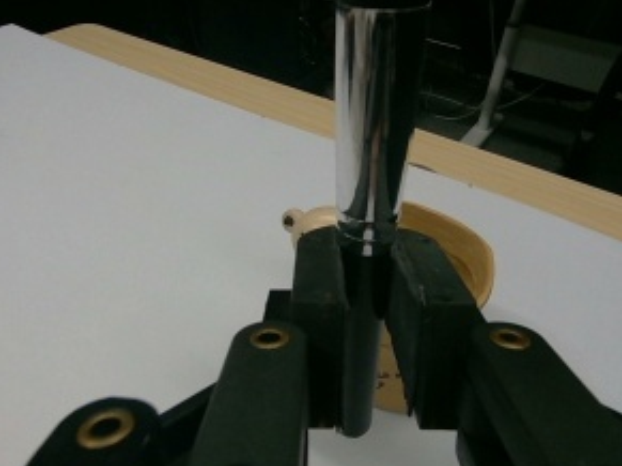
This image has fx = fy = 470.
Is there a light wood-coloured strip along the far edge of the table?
Yes, a light wood-coloured strip runs along the far edge.
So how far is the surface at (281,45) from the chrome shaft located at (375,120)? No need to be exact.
Roughly 163 cm in a straight line.
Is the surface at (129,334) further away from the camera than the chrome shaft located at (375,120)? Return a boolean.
true
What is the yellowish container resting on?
On the white tabletop
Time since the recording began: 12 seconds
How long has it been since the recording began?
It has been 12 seconds since the recording began.
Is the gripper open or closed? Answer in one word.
Closed
